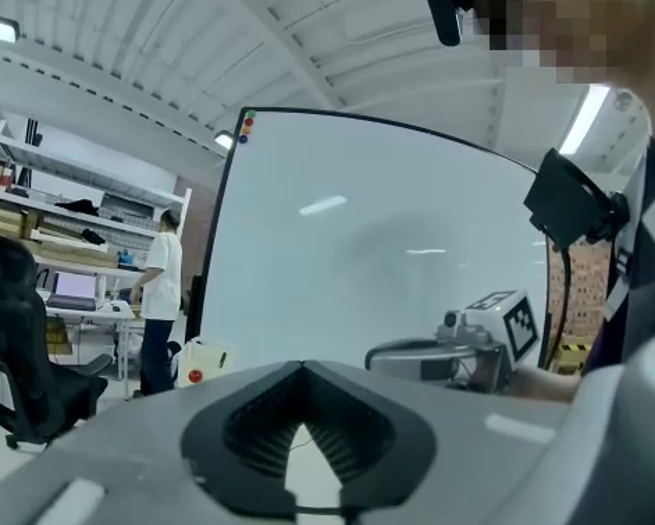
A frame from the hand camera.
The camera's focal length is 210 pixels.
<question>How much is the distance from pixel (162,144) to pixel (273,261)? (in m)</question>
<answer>I'd say 2.771 meters.</answer>
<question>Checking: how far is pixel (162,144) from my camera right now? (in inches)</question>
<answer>I'd estimate 74.6 inches.</answer>
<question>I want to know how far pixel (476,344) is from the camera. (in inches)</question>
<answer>It's 7.7 inches away.</answer>
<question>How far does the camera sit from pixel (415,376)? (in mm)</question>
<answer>It's 188 millimeters away.</answer>
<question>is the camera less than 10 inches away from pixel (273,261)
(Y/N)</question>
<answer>N.</answer>
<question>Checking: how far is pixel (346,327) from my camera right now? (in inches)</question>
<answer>It's 20.6 inches away.</answer>
